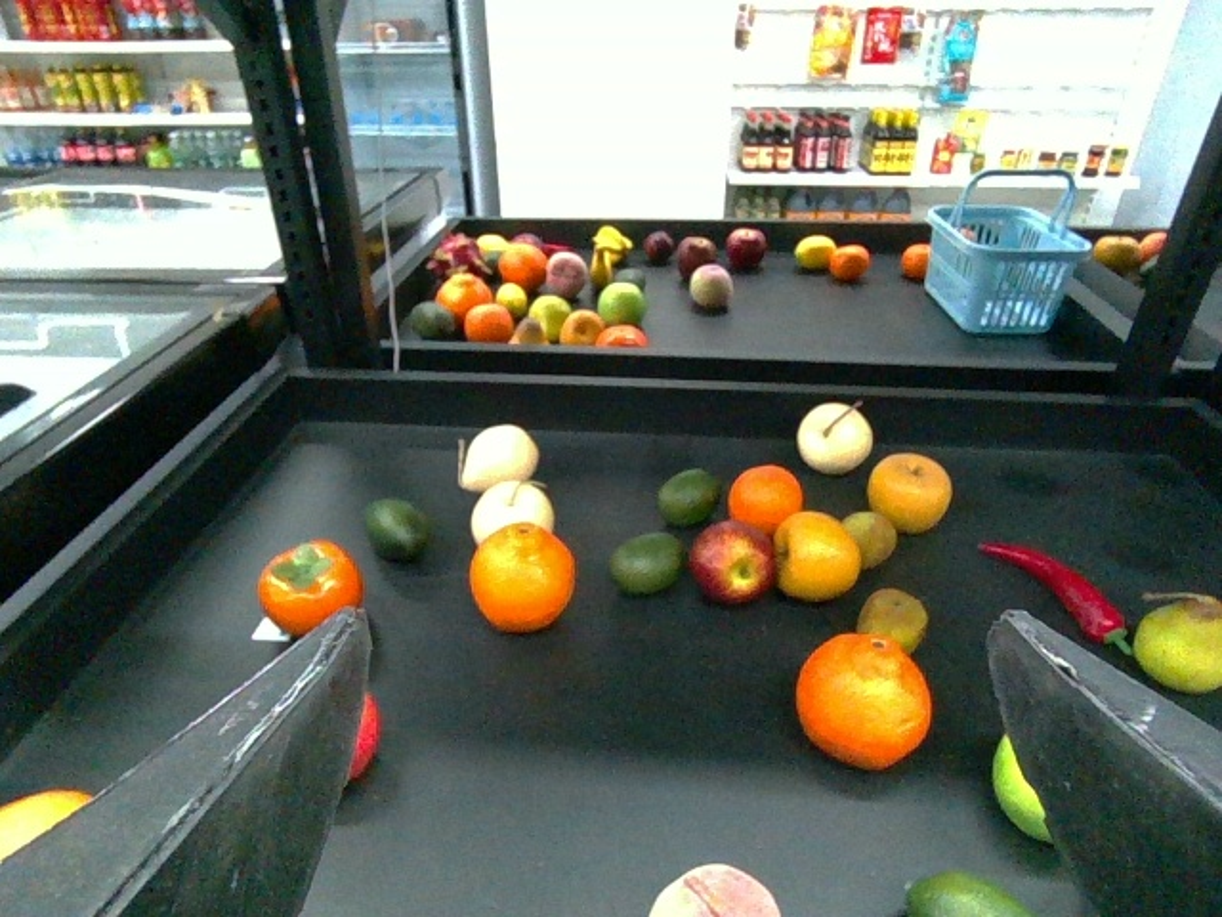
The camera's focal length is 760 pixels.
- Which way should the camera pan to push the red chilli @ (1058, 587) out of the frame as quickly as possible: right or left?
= left
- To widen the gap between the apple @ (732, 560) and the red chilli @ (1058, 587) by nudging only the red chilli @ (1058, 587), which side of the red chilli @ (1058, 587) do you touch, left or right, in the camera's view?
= left
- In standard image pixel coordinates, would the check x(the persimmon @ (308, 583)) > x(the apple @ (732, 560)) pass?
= no
